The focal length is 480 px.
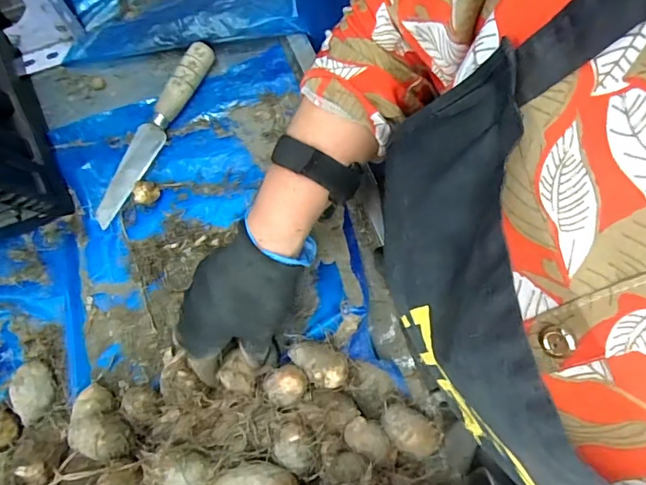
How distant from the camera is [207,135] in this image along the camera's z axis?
0.486m

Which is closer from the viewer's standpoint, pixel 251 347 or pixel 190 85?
pixel 251 347

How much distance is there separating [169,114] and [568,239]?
422 millimetres

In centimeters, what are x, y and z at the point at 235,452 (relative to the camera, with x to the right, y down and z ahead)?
(-7.0, 16.7, 37.8)

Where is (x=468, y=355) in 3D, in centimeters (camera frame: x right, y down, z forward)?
(5.5, 4.2, 17.9)

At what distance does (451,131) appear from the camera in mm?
207

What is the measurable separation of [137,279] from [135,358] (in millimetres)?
73

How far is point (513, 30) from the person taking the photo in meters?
0.179

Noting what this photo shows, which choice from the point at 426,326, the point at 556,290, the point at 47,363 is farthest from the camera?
the point at 47,363

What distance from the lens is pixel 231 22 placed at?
47.8 cm

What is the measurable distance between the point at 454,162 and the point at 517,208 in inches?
1.31

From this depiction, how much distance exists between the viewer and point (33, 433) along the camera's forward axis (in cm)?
39.9

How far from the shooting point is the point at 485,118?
0.625ft

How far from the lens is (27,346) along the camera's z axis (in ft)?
1.424

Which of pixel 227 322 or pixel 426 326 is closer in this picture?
pixel 426 326

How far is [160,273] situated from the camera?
44.9cm

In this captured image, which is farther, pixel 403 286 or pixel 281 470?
pixel 281 470

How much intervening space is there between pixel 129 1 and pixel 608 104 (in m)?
0.532

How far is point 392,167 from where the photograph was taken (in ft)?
0.829

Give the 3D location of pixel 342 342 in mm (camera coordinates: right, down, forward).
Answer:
(17, 88, 418)

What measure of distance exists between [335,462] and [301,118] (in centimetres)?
25.7

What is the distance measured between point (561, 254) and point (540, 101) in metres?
0.056

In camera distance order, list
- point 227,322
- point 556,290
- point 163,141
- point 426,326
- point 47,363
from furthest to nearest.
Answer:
point 163,141 → point 47,363 → point 227,322 → point 426,326 → point 556,290
